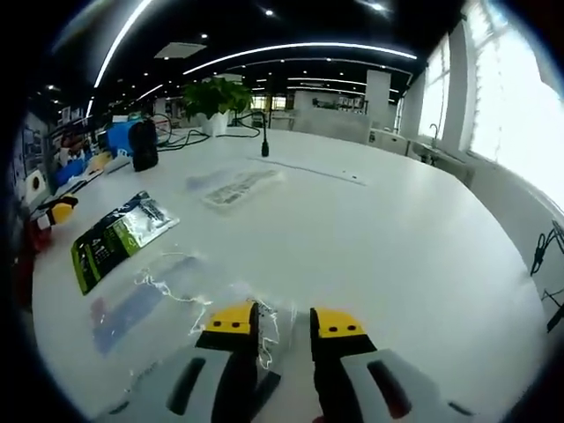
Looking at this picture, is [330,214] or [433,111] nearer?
[330,214]

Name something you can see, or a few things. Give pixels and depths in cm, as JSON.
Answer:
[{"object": "bench", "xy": [379, 220], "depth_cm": 23.7}]

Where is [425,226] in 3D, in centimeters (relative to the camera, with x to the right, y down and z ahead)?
(20.2, 1.5, 23.1)

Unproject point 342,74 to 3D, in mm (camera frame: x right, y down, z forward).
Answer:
(1473, -4179, 4132)

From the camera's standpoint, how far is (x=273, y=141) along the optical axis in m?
0.615

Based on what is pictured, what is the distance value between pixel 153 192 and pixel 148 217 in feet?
0.363

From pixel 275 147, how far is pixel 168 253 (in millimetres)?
459

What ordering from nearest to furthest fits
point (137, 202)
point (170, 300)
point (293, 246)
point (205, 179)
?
point (170, 300) < point (293, 246) < point (137, 202) < point (205, 179)

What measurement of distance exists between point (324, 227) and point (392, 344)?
0.147 meters

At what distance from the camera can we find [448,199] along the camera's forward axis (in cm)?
33.2

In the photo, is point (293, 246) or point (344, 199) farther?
point (344, 199)

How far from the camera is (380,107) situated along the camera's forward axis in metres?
4.001

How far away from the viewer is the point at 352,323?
7.8 centimetres

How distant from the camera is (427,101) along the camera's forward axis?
2339mm

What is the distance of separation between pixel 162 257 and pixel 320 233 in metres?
0.174

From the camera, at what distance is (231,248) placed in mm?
178

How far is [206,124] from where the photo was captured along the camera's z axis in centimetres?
77.5

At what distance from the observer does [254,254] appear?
17.4 cm
